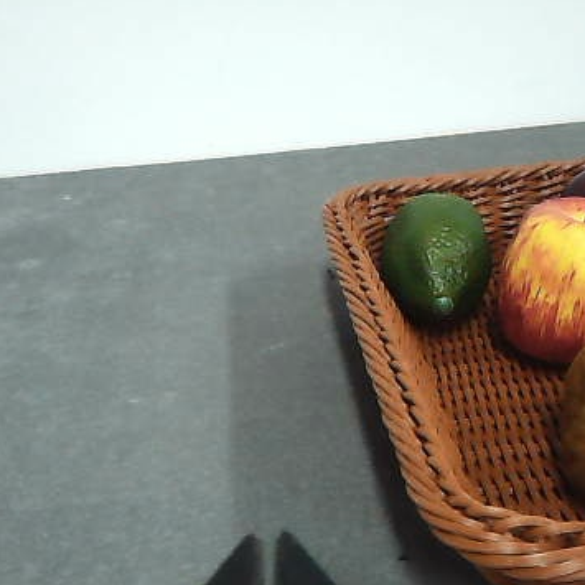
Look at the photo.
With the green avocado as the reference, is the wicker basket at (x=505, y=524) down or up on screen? down
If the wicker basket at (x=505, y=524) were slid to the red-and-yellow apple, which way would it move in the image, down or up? up
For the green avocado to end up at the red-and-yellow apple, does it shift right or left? right
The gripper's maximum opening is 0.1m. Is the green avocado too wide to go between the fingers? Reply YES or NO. NO
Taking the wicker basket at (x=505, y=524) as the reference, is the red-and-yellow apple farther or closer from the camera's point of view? farther
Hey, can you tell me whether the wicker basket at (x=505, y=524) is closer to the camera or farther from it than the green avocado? closer
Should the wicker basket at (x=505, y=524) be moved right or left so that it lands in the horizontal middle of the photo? left
